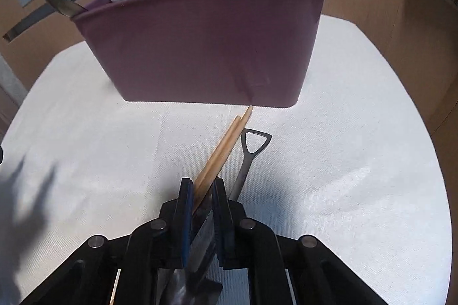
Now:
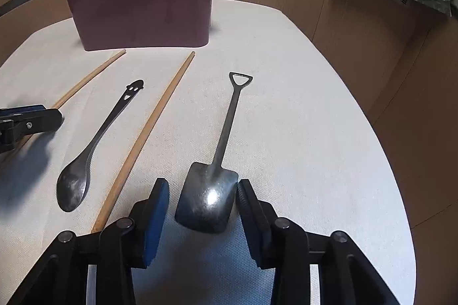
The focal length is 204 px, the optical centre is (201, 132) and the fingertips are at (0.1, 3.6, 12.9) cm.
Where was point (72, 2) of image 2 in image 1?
[89, 40]
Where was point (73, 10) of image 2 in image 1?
[93, 49]
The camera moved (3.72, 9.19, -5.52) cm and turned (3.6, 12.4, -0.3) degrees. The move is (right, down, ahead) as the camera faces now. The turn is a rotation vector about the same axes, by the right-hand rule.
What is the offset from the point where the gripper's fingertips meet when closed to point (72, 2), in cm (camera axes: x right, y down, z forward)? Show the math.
Same point in image 1: (89, 40)
Lens distortion: too large to triangulate
Depth ≈ 17.5 cm
Right of the camera ≈ -15.9 cm
Down from the camera ≈ -16.0 cm
From the fingertips = (right, down, depth) − fingertips = (-15.9, -16.0, 17.5) − (0.1, 3.6, 12.9) = (-16.0, -19.6, 4.6) cm
Between the fingers? no
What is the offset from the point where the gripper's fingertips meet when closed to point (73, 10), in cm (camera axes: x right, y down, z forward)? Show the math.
Same point in image 1: (93, 49)
Lens distortion: too large to triangulate
Depth ≈ 18.4 cm
Right of the camera ≈ -16.0 cm
Down from the camera ≈ -15.4 cm
From the fingertips = (right, down, depth) − fingertips = (-16.0, -15.4, 18.4) − (0.1, 3.6, 12.9) = (-16.1, -19.0, 5.5) cm
Between the fingers? no
